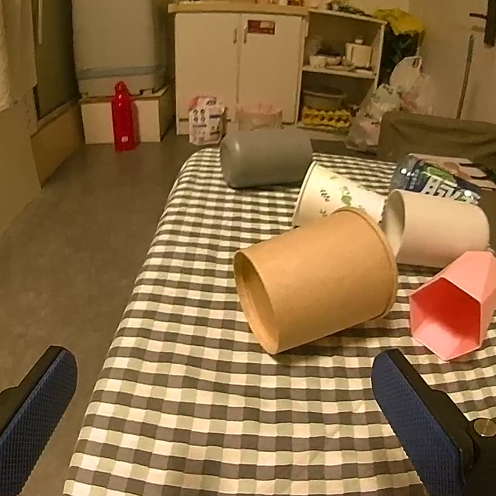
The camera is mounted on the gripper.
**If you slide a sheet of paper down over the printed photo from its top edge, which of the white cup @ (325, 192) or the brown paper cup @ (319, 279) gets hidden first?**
the white cup

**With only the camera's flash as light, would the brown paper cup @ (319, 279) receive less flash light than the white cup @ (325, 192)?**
no

